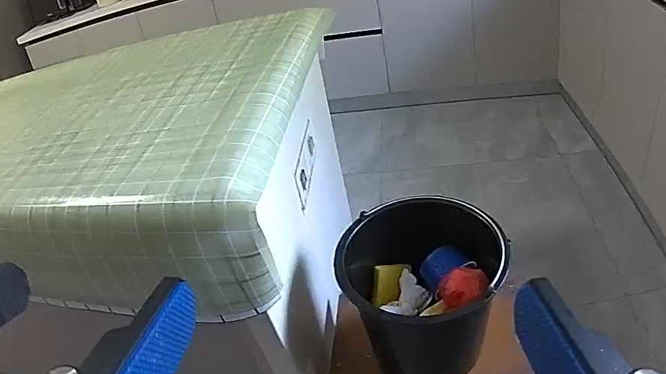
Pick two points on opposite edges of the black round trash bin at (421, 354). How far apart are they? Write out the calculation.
Actual size ≈ 22.0 cm
Edge pixels: (362, 321), (509, 246)
Size in pixels = √((509 - 362)² + (321 - 246)²) = 165 px
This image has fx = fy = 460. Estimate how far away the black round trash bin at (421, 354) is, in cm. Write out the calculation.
Distance = focal length × actual size / size in pixels = 460 × 22.0 / 165 = 61.3 cm
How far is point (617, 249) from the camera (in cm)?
135.2
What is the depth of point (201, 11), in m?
2.09
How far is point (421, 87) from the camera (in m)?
2.30
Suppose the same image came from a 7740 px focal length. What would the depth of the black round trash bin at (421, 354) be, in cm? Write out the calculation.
Distance = focal length × actual size / size in pixels = 7740 × 22.0 / 165 = 1032.0 cm
